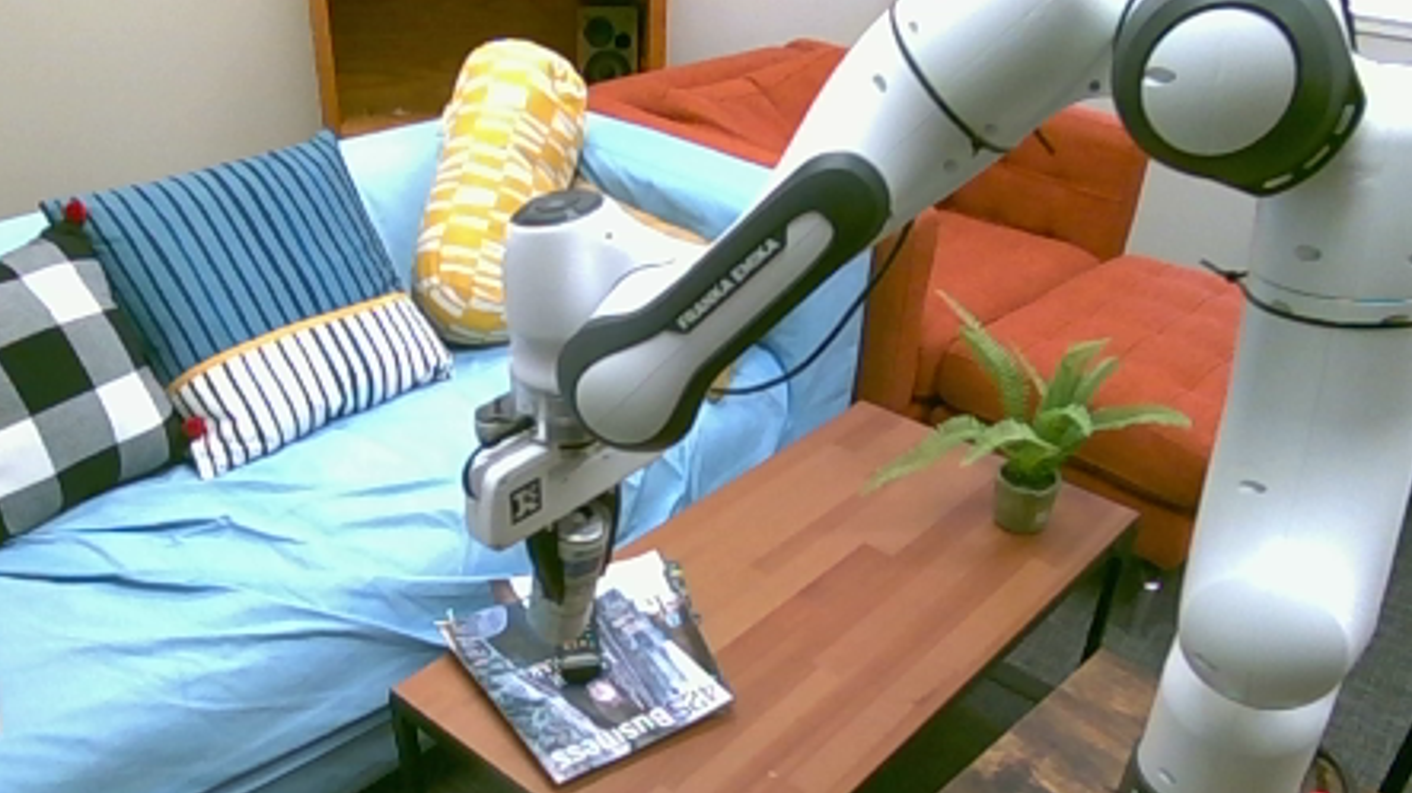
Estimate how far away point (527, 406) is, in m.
0.963
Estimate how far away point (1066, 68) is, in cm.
69.0
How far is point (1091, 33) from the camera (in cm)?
67.7
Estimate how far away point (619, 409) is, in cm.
82.3
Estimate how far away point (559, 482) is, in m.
1.004
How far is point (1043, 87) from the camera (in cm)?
69.8
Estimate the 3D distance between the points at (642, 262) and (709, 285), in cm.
12.6
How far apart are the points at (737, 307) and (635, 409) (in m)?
0.096
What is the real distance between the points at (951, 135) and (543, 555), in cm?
49.1
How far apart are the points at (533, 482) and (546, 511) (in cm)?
3.2
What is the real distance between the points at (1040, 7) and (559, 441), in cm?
45.6
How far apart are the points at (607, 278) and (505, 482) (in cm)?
17.3
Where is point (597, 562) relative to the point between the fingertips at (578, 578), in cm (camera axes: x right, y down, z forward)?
1.7, -1.4, 0.7
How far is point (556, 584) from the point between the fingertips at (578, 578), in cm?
3.8
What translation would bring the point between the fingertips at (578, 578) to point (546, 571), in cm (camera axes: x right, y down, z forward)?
-2.6, -0.6, -3.5
